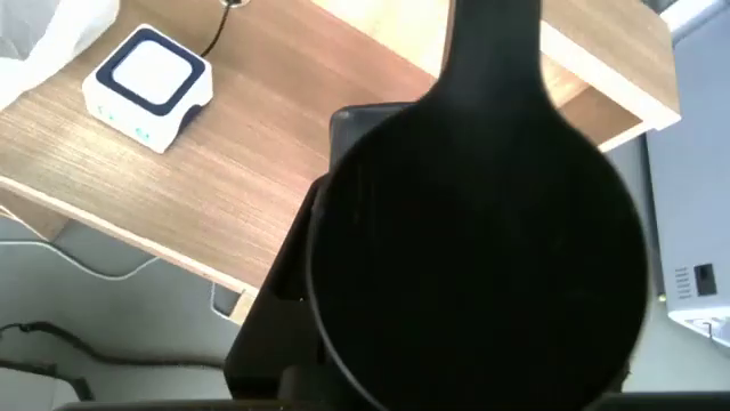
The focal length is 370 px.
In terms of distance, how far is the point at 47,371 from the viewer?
83.1 centimetres
